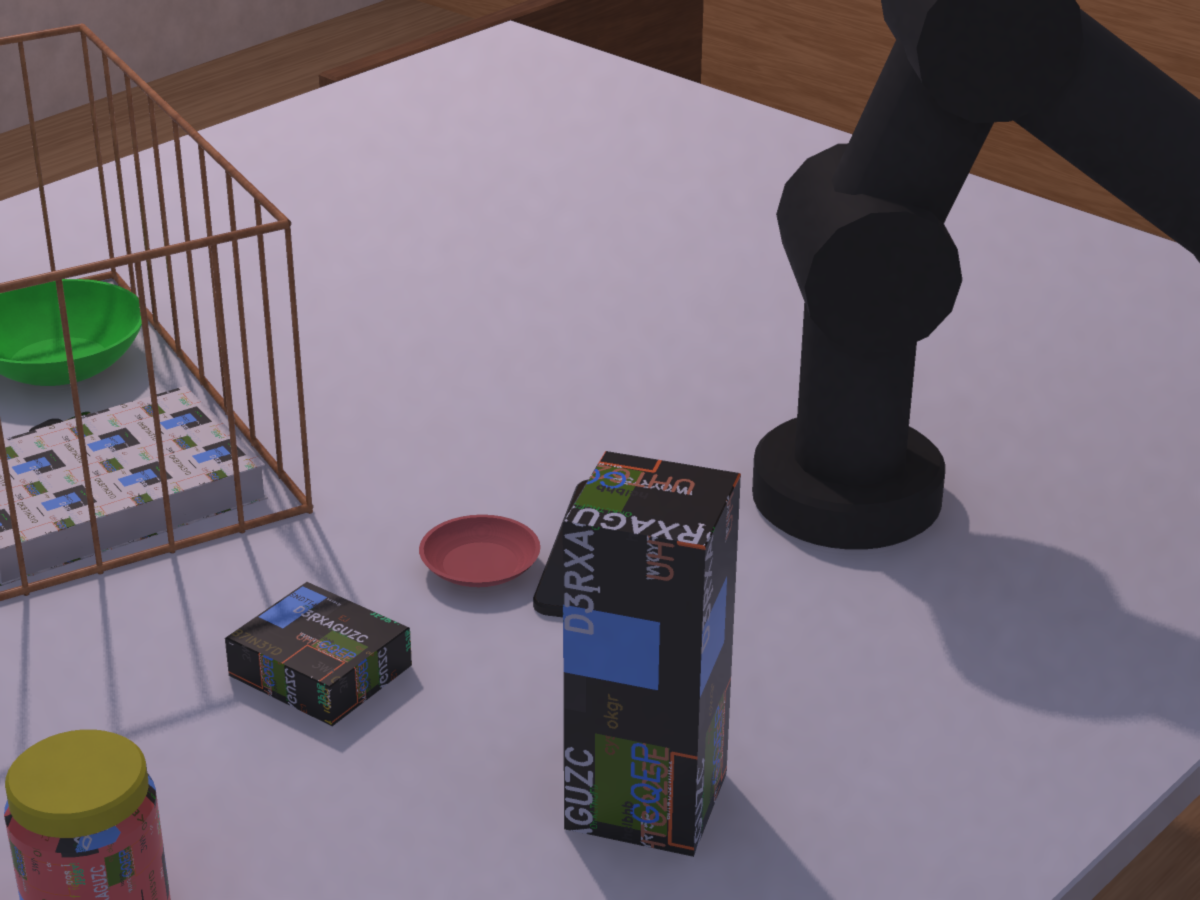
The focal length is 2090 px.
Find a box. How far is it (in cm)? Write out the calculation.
Pixel: (648, 649)
Opposite edges: (635, 844), (654, 459)
Size in pixels = sqrt((654 - 635)^2 + (844 - 459)^2) = 385 px
True size: about 21.1 cm
Depth = focal length * true size / size in pixels = 2090 * 21.1 / 385 = 114.5 cm
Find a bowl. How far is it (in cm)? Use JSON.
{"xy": [40, 332], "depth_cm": 159.1}
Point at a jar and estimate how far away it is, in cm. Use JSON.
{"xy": [85, 820], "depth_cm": 98.3}
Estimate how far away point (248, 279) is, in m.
1.69
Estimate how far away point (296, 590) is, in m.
1.27
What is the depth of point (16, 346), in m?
1.57
